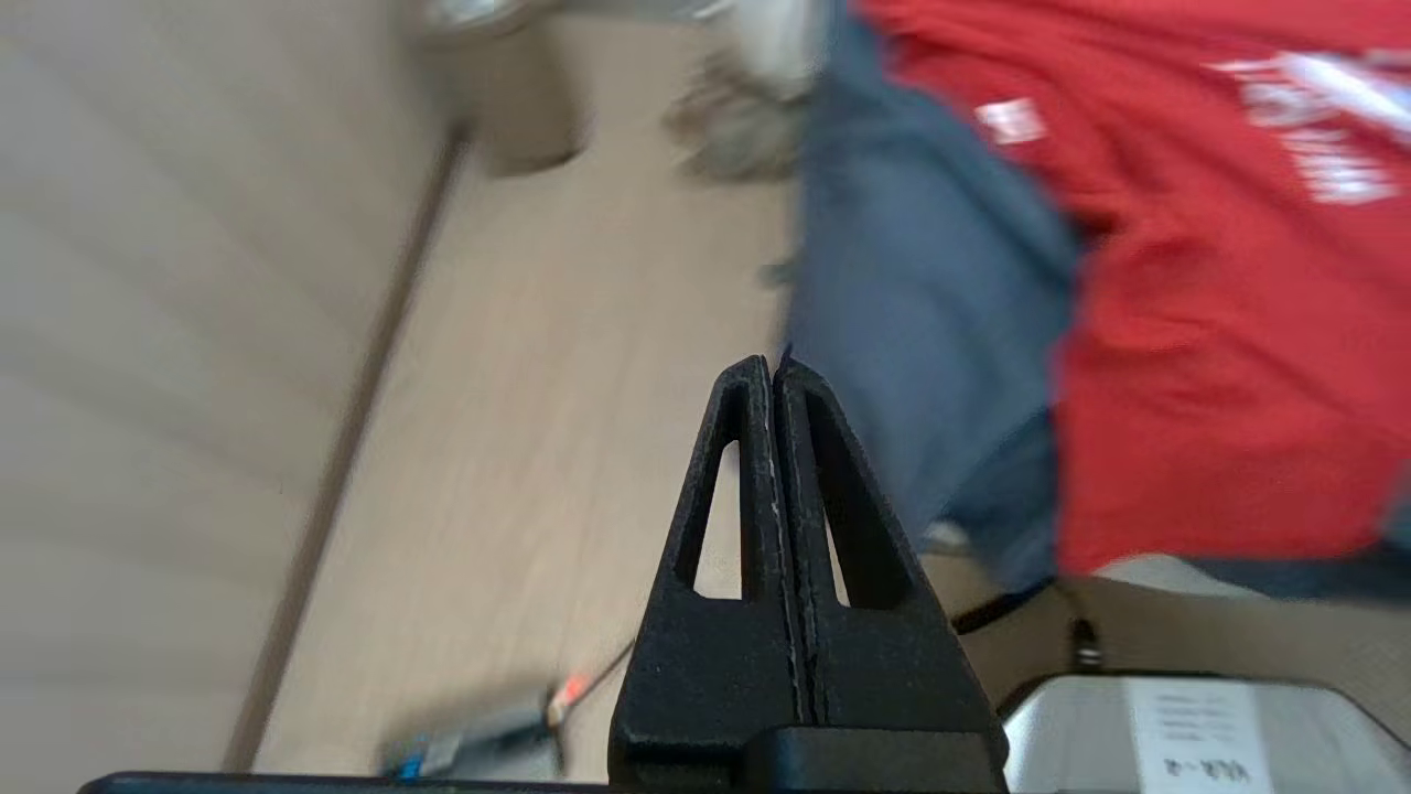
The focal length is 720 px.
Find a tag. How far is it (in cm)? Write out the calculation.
Position in the image: (1193, 715)
Edge pixels: (1133, 736), (1260, 736)
Span in the image = 1260 - 1133 = 127 px
True span ~ 10.4 cm
Distance from the camera = focal length * true span / span in the image = 720 * 10.4 / 127 = 59.0 cm
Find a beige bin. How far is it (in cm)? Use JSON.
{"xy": [536, 117], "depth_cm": 122.7}
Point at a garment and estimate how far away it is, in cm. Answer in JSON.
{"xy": [1231, 185], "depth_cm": 38.9}
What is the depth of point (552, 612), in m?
1.011
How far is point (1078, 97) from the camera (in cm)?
42.9
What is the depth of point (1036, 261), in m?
0.396
